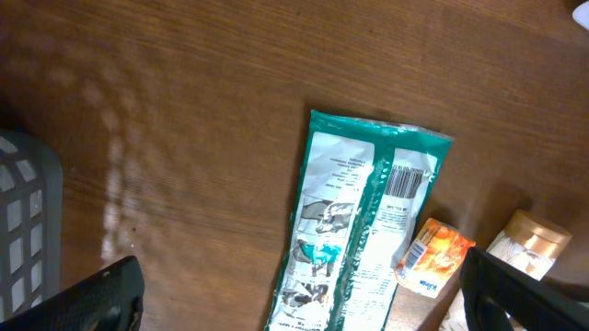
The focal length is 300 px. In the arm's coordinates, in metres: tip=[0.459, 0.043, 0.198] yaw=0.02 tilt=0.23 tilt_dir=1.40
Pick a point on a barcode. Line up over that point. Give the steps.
Barcode: at (406, 177)
Spot straight below the gripper: (285, 154)
Gap right in the picture: about 0.117 m
Gap up in the picture: about -0.020 m
Picture right, in the arm's axes = (cos(yaw), sin(yaw)) = (cos(0.02), sin(0.02)) = (1.000, 0.020)
Picture up, in the arm's axes = (-sin(yaw), cos(yaw)) = (-0.020, 1.000)
Move = gap right * picture right + gap up * picture up = 0.117 * (1.000, 0.020) + (-0.020) * (-0.020, 1.000) = (0.117, -0.018) m
New position = tip + move = (0.459, 0.043) + (0.117, -0.018) = (0.576, 0.025) m
Distance to move = sqrt(0.117^2 + (-0.018)^2) = 0.118 m
Lined up already (within 0.02 m)? 0.118 >= 0.02, so no
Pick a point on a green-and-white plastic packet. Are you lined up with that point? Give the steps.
Green-and-white plastic packet: at (373, 161)
Spot straight below the gripper: (285, 154)
Gap right in the picture: about 0.082 m
Gap up in the picture: about -0.004 m
Picture right, in the arm's axes = (cos(yaw), sin(yaw)) = (cos(0.02), sin(0.02)) = (1.000, 0.020)
Picture up, in the arm's axes = (-sin(yaw), cos(yaw)) = (-0.020, 1.000)
Move = gap right * picture right + gap up * picture up = 0.082 * (1.000, 0.020) + (-0.004) * (-0.020, 1.000) = (0.082, -0.002) m
New position = tip + move = (0.459, 0.043) + (0.082, -0.002) = (0.541, 0.041) m
Distance to move = sqrt(0.082^2 + (-0.002)^2) = 0.082 m
Lined up (within 0.02 m)? 0.082 >= 0.02, so no
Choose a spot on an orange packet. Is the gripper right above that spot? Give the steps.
Orange packet: at (430, 262)
Spot straight below the gripper: (285, 154)
Gap right in the picture: about 0.145 m
Gap up in the picture: about -0.105 m
Picture right, in the arm's axes = (cos(yaw), sin(yaw)) = (cos(0.02), sin(0.02)) = (1.000, 0.020)
Picture up, in the arm's axes = (-sin(yaw), cos(yaw)) = (-0.020, 1.000)
Move = gap right * picture right + gap up * picture up = 0.145 * (1.000, 0.020) + (-0.105) * (-0.020, 1.000) = (0.147, -0.102) m
New position = tip + move = (0.459, 0.043) + (0.147, -0.102) = (0.606, -0.059) m
Distance to move = sqrt(0.147^2 + (-0.102)^2) = 0.179 m
Lined up (within 0.02 m)? 0.179 >= 0.02, so no
